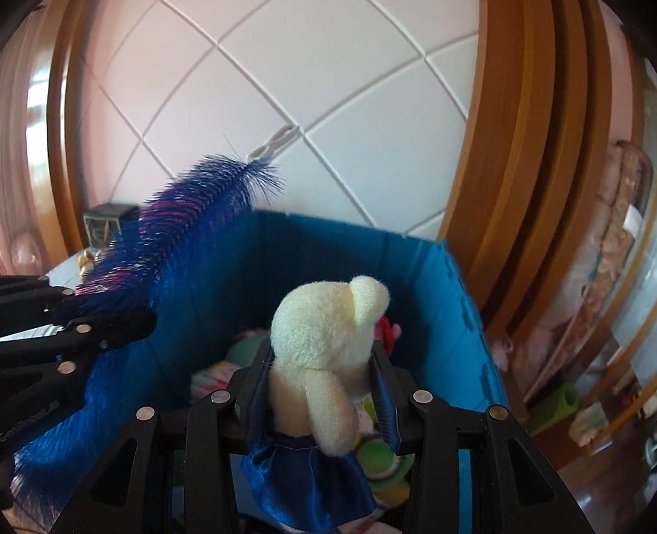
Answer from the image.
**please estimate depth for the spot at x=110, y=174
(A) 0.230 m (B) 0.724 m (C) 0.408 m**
(B)

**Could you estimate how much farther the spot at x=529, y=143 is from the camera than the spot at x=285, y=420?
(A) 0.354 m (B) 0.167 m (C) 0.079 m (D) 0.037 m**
(A)

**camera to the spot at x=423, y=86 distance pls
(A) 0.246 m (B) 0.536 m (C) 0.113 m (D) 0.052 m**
(B)

